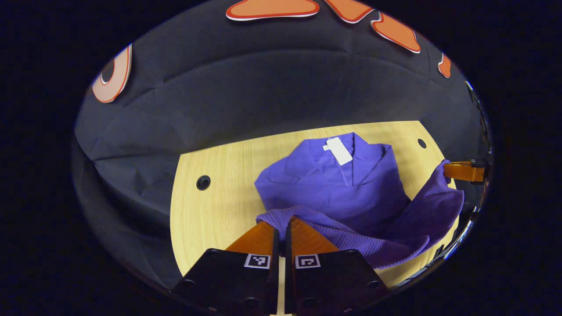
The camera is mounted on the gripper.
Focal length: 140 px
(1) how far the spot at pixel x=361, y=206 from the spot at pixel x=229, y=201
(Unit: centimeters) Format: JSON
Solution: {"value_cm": 37.0}
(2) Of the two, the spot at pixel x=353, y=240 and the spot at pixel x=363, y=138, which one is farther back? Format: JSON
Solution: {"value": "spot at pixel x=363, y=138"}
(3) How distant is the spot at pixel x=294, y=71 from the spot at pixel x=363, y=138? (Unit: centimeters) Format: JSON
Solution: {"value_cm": 37.8}
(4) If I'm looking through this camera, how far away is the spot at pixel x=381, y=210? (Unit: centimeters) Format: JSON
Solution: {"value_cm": 29.2}
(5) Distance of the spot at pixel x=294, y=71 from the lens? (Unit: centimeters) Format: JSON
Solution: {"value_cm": 21.5}
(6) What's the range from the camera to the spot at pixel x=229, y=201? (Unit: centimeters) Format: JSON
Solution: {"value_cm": 37.7}
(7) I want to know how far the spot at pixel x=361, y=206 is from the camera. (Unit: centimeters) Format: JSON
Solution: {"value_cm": 31.4}
